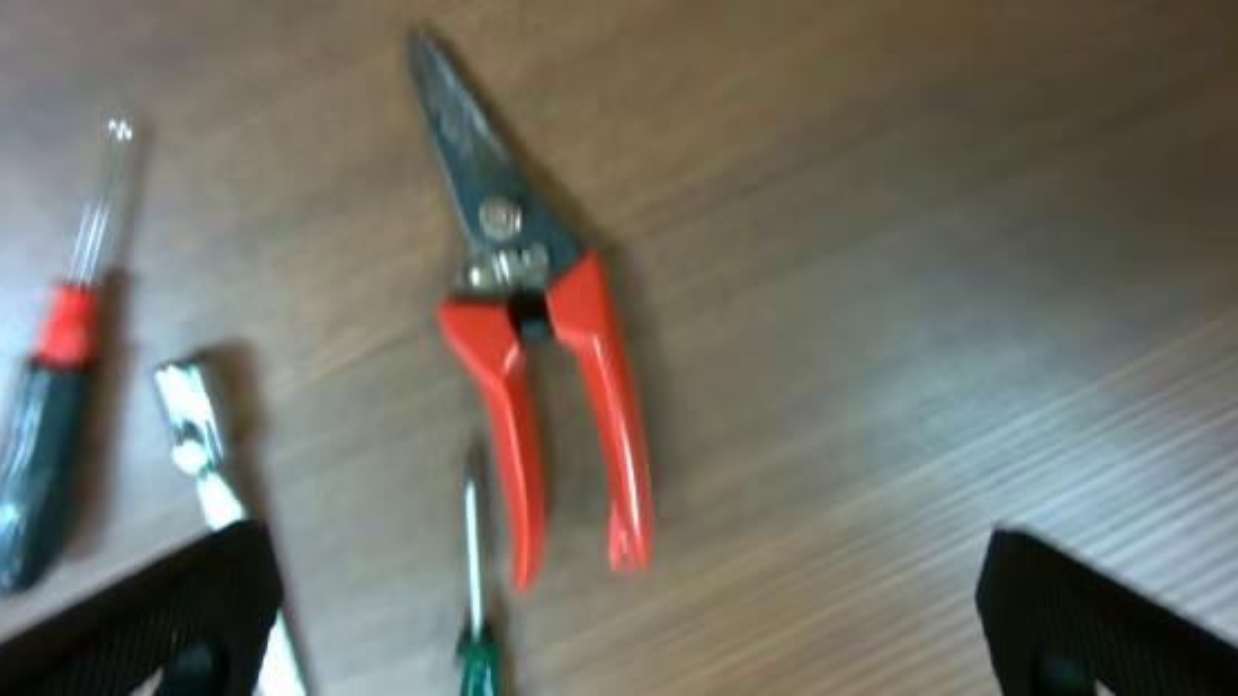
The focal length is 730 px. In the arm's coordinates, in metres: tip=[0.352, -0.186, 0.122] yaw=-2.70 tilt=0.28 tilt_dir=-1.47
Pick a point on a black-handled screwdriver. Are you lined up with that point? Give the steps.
Black-handled screwdriver: pixel (25, 507)
Spot straight below the gripper: (588, 340)
Error right in the image ≈ -0.168 m
Error up in the image ≈ -0.050 m
Image right, in the arm's axes = (cos(yaw), sin(yaw)) = (cos(-2.70), sin(-2.70)) = (-0.904, -0.427)
Image up, in the arm's axes = (-sin(yaw), cos(yaw)) = (0.427, -0.904)
Move = error right × image right + error up × image up = -0.168 × (-0.904, -0.427) + (-0.050) × (0.427, -0.904) = (0.131, 0.117) m
Goal = tip + move = (0.352, -0.186) + (0.131, 0.117) = (0.483, -0.069) m
Distance to move = √(0.131² + 0.117²) = 0.176 m
Lined up (within 0.02 m)? 0.176 ≥ 0.02, so no
